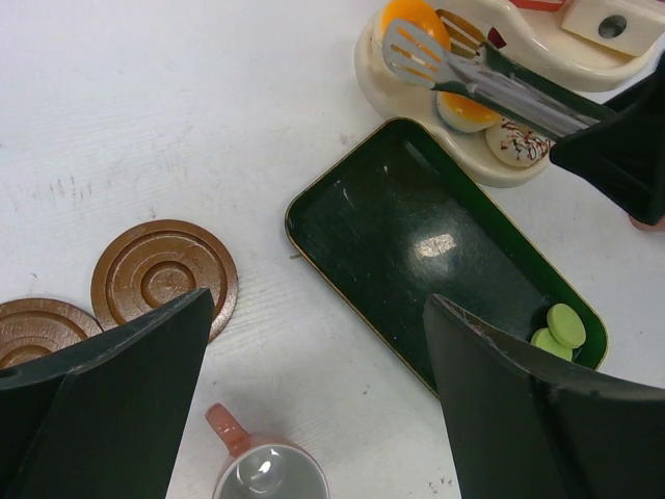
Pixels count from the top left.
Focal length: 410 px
Using a camera-centered coordinate system with x right, y down, z forward, where is the white sprinkled donut, in millimetres? 189, -111, 413
From the gripper's fingertips, what is the position of the green macaron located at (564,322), in millimetres? Axes: x right, y down, z forward. 235, 50, 247
